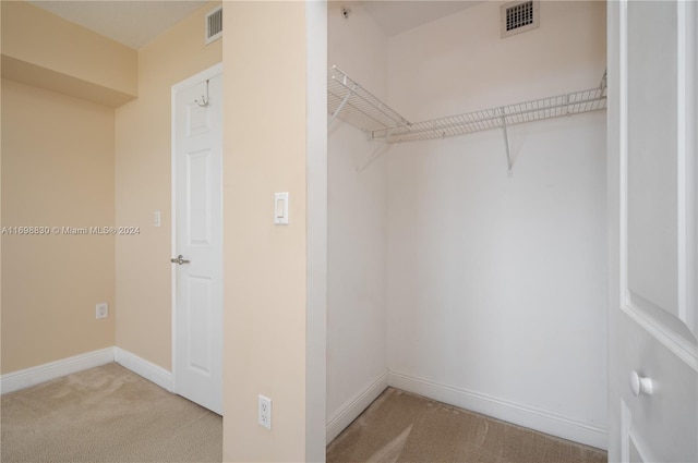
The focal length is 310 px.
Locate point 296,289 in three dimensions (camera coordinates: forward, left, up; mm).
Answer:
(1169, 202, -221)

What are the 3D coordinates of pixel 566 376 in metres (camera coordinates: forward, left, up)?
(1.76, -1.25, -0.83)

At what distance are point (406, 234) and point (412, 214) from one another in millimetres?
162

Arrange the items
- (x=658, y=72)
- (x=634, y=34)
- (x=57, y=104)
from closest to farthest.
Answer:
(x=658, y=72) < (x=634, y=34) < (x=57, y=104)

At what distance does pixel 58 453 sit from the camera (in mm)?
1647

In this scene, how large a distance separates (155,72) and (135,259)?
1554 millimetres

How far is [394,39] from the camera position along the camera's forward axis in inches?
91.1

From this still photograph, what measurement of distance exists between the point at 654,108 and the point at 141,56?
3298 millimetres

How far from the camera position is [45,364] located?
94.5 inches

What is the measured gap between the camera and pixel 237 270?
53.8 inches

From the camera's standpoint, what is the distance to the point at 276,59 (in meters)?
1.22

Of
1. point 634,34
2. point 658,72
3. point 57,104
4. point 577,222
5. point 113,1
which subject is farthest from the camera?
point 57,104

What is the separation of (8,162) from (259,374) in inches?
103

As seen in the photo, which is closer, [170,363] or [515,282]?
[515,282]

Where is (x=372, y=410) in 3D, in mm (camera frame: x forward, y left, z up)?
(2057, -158, -1204)

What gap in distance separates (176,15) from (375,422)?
10.2 ft

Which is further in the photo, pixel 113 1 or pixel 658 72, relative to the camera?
pixel 113 1

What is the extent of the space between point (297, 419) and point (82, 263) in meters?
2.59

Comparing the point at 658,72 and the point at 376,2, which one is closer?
the point at 658,72

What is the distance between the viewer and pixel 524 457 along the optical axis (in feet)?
5.30

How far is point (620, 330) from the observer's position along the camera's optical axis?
0.64 meters

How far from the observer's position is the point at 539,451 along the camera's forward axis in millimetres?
1653

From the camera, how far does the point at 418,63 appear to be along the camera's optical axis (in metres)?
2.22
